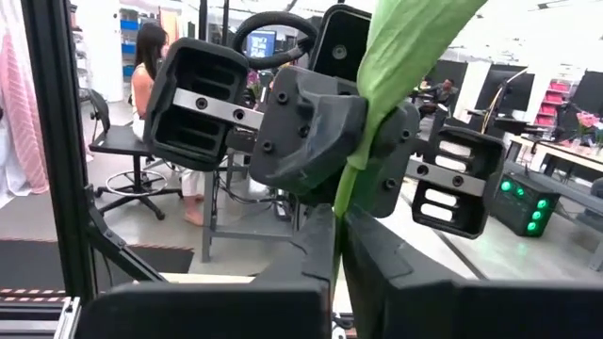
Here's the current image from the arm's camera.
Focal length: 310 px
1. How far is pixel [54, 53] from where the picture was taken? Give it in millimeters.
354 mm
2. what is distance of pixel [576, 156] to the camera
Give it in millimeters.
2541 mm
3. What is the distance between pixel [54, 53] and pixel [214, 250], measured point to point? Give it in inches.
70.3 in
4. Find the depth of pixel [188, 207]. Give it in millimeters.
2323 mm
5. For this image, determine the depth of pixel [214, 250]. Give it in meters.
1.983 m
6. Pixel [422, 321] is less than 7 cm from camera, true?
yes
